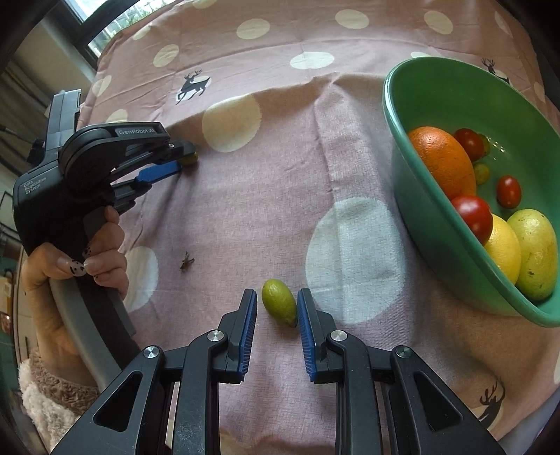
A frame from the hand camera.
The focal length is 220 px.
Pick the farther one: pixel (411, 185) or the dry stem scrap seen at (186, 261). the dry stem scrap seen at (186, 261)
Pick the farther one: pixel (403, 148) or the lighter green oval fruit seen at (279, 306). the lighter green oval fruit seen at (279, 306)
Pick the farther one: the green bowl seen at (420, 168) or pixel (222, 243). pixel (222, 243)
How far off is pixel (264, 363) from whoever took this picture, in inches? around 4.6 inches
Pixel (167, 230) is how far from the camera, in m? around 0.187 metres
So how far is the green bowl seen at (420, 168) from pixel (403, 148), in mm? around 13 millimetres
